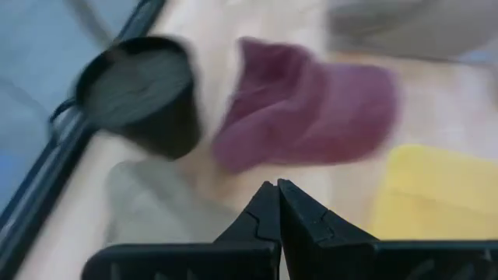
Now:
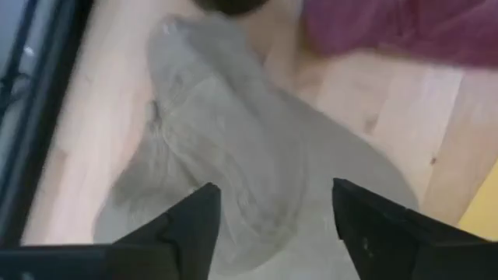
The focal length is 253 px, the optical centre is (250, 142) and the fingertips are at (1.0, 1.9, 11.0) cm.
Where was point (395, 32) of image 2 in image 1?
[274, 148]
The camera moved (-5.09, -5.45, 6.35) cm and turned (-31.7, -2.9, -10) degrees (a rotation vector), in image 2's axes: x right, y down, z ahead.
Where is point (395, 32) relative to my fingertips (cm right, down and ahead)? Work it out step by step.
In image 1: (274, 148)
Lens distortion: small
With the camera's turn undone = (274, 148) rotated by (31.7, 2.9, 10) degrees = (304, 1)
Disparity in x = 304 - 395 = -91 px
Pixels from centre = 304 - 250 = 54 px
Depth = (focal length · move right - pixels from centre · move ahead) / disparity = (253 · (-5.09) - 54 · 6.35) / (-91) = (-1287.77 - 342.9) / (-91) = -1630.67 / (-91) = 17.9 cm
Right of the camera ≈ 10.4 cm
Down from the camera ≈ -7.9 cm
Offset = (right, down, depth) - fingertips = (10.4, -7.9, 17.9) - (1.0, 1.9, 11.0) = (9.4, -9.8, 6.9) cm
Is that point where the fingertips would close? no
